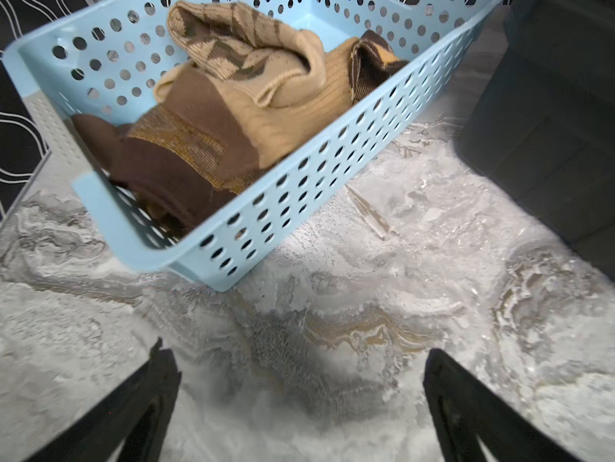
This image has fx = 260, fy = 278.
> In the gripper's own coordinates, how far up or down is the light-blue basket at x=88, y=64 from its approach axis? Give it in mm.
97 up
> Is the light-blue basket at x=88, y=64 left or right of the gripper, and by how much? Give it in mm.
169 to the left
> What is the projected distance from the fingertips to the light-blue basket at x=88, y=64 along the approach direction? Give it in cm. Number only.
17.1
